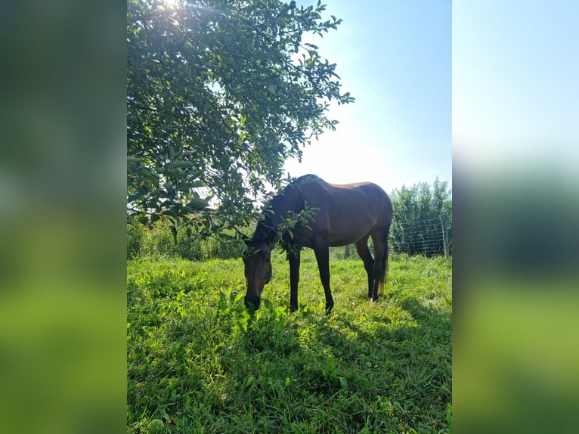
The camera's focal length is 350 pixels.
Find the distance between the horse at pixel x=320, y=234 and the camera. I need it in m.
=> 4.076 m
